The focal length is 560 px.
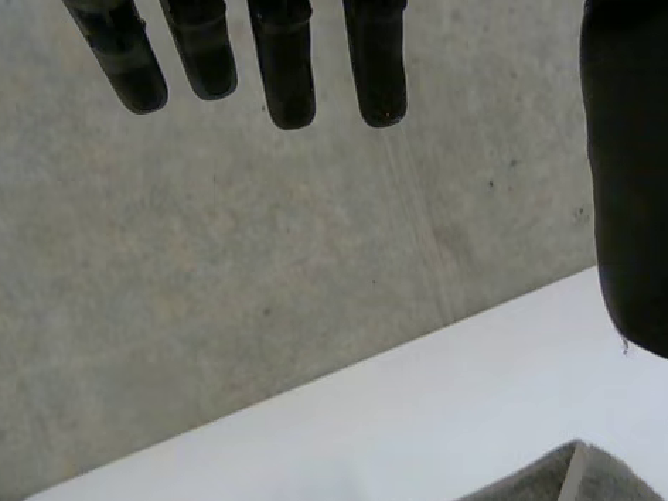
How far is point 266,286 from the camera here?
0.650 meters

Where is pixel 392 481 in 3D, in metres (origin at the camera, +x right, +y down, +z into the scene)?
(0.047, 0.186, 0.442)

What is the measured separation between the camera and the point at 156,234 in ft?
2.034

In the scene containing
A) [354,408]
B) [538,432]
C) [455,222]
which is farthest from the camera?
[455,222]

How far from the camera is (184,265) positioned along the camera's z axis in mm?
630

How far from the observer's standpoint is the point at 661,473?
1.166ft

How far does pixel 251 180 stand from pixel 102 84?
0.579 ft

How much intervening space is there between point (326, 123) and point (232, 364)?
298 mm

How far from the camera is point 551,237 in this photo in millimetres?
705

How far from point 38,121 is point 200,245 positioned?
0.200 m

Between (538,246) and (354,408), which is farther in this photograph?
(538,246)

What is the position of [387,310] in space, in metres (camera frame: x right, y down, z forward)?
(0.066, 0.074, 0.680)

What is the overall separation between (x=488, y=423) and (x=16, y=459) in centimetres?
51.2

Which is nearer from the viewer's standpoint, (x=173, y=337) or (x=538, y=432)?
(x=538, y=432)

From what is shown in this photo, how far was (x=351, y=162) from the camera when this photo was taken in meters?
0.645

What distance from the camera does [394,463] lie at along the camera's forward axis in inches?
18.33

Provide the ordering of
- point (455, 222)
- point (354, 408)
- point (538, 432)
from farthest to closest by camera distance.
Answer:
point (455, 222) → point (354, 408) → point (538, 432)

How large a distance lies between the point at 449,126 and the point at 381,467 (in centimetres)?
39.6

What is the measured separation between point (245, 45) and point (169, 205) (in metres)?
0.191

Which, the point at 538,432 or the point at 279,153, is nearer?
the point at 538,432

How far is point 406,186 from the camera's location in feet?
2.166

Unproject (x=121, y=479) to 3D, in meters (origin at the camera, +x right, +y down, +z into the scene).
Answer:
(-0.225, 0.243, 0.604)

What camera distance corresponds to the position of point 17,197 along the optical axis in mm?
591
